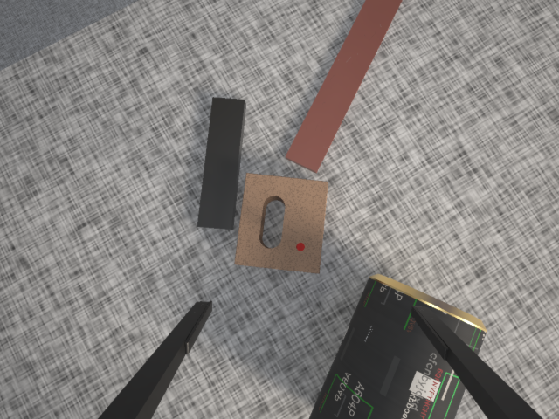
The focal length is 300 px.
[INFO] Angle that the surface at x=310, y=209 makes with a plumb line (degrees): 90
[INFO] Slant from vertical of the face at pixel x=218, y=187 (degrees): 90
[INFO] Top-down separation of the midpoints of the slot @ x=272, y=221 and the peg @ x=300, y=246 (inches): 1.1
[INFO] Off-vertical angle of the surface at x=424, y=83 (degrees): 90
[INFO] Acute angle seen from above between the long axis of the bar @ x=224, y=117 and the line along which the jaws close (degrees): 87
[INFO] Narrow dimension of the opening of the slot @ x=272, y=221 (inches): 0.6
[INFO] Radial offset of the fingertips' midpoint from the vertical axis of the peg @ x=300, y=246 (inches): 1.2
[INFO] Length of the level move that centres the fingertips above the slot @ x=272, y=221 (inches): 2.1
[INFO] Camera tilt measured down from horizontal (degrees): 82
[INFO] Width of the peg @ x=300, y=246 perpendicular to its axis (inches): 0.2
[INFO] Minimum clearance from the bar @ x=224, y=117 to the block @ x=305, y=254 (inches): 0.3
